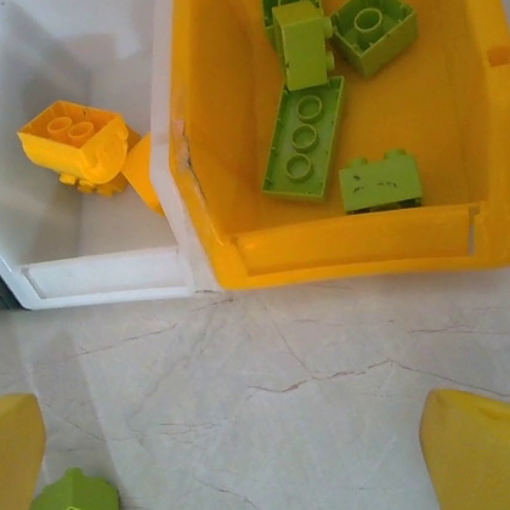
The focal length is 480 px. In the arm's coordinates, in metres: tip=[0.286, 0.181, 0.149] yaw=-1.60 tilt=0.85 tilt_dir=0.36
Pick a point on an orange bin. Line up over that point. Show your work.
Orange bin: pixel (362, 248)
Going straight down, the gripper lands at: (353, 401)
Error right in the picture ≈ 0.015 m
Error up in the picture ≈ 0.058 m
Picture right, in the arm's axes = (cos(yaw), sin(yaw)) = (cos(-1.60), sin(-1.60)) = (-0.029, -1.000)
Picture up, in the arm's axes = (-sin(yaw), cos(yaw)) = (1.000, -0.029)
Move = error right × picture right + error up × picture up = 0.015 × (-0.029, -1.000) + 0.058 × (1.000, -0.029) = (0.058, -0.017) m
New position = tip + move = (0.286, 0.181) + (0.058, -0.017) = (0.344, 0.164) m
Distance to move = √(0.058² + (-0.017)²) = 0.060 m
Lined up already (within 0.02 m)? 0.060 ≥ 0.02, so no
